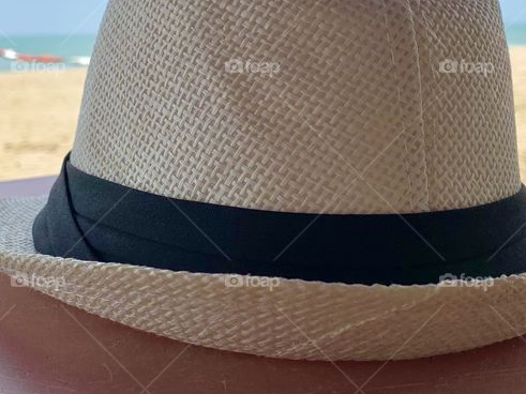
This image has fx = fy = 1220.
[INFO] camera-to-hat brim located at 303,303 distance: 471 millimetres
